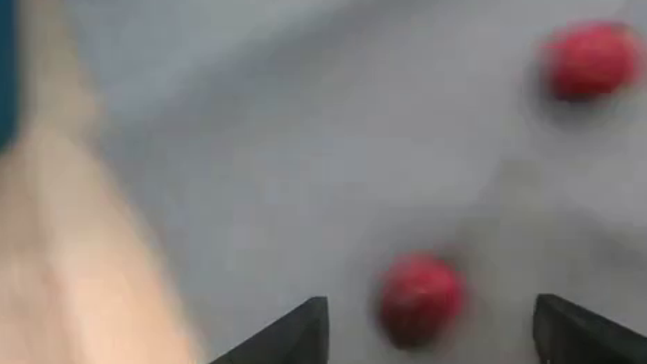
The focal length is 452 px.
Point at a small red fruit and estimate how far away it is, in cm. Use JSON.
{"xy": [418, 300], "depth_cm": 11.1}
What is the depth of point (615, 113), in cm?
11.8
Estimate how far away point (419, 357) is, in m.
0.115
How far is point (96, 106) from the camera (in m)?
0.154
